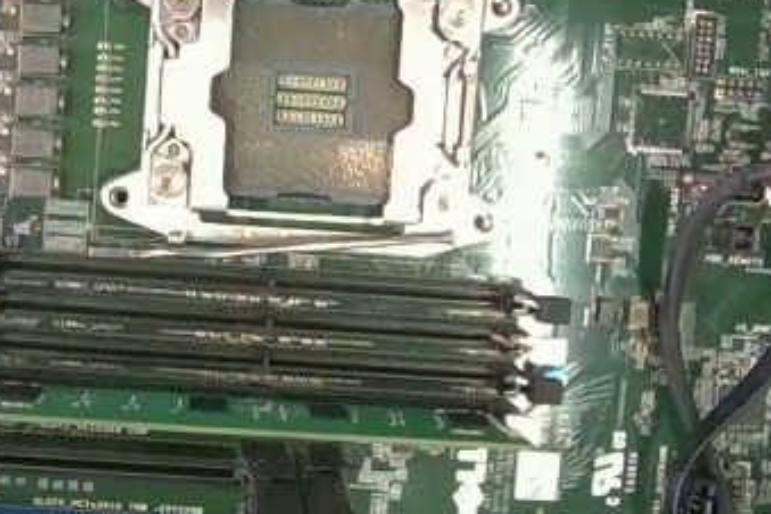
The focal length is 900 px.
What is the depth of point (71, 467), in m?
0.23
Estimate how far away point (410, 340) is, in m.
0.23
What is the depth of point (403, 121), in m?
0.23
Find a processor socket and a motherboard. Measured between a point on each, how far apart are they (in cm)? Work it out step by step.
Processor socket: at (312, 73), depth ~ 22.8 cm
Motherboard: at (242, 96), depth ~ 22.7 cm
Offset in the image plane ~ 1.9 cm
Depth offset = 22.8 - 22.7 = 0.1 cm
Straight-line distance = sqrt(offset in the image plane**2 + depth offset**2) = sqrt(1.9**2 + 0.1**2) = 1.9 cm
